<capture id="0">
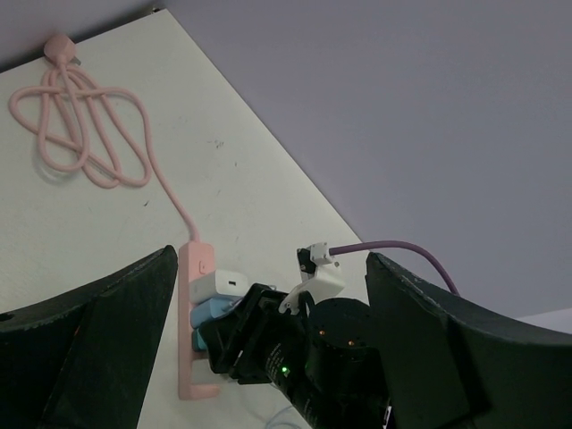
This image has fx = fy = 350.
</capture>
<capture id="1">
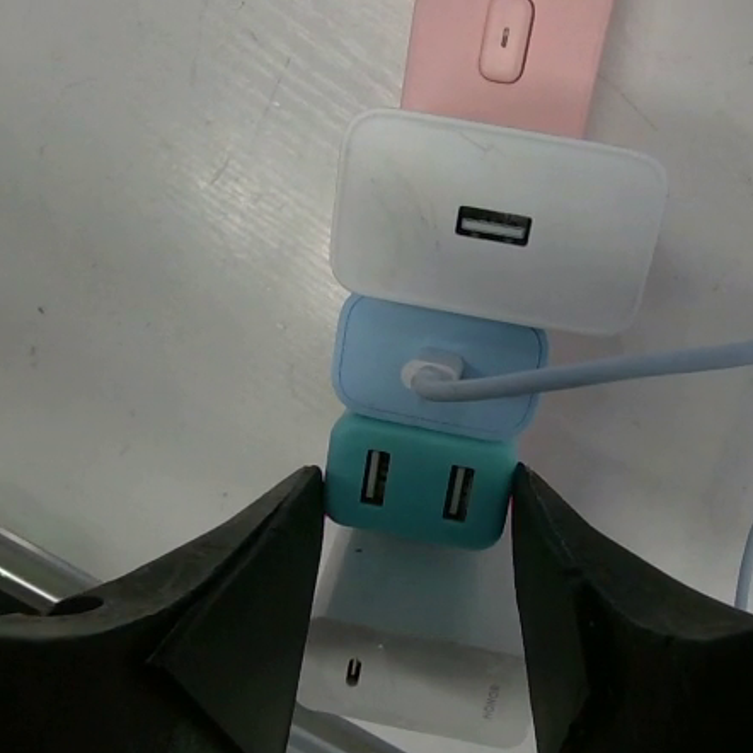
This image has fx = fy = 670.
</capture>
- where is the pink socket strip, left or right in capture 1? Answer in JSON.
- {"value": "right"}
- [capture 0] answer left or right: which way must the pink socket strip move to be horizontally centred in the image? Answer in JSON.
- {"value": "right"}
